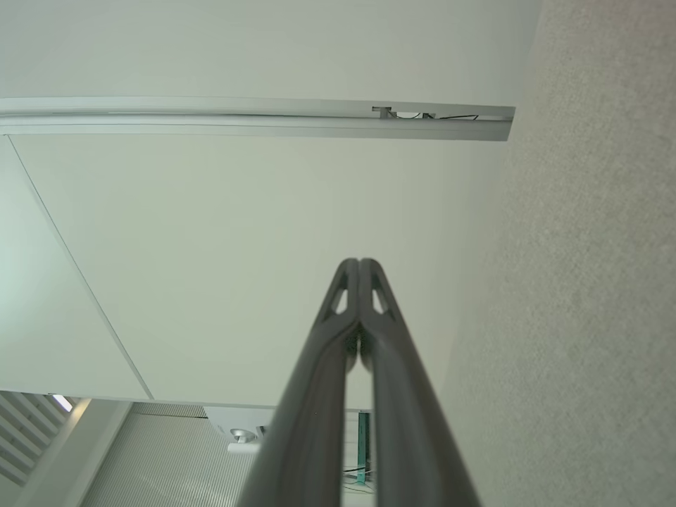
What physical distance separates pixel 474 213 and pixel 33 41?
0.87m

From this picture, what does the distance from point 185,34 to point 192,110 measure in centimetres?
12.4

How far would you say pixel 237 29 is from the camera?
1.832 feet

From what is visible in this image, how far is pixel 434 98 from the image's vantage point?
0.59 metres

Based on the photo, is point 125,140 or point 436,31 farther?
point 125,140

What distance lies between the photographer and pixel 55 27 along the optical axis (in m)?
0.57

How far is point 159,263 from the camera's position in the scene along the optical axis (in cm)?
87.8

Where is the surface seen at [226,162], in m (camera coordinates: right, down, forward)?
(-0.222, -0.182, 0.698)

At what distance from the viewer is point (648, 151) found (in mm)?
151

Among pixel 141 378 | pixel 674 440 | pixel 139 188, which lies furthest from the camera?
pixel 141 378

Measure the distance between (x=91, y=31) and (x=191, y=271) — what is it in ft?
1.70

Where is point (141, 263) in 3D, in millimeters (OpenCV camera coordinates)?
(-485, 24, 882)

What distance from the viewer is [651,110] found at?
0.15 meters

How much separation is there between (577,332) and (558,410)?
60 millimetres

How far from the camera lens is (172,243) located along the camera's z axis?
0.84 m

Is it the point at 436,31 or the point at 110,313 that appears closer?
the point at 436,31

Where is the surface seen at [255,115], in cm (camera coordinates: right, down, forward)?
(-15.3, -25.5, 64.2)

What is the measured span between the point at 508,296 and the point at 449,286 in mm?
554

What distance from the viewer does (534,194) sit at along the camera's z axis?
0.880 ft

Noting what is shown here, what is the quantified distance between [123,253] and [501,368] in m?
0.88

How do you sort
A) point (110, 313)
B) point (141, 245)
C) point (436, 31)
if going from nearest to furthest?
point (436, 31) < point (141, 245) < point (110, 313)

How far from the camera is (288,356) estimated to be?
106.6 cm

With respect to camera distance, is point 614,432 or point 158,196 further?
point 158,196
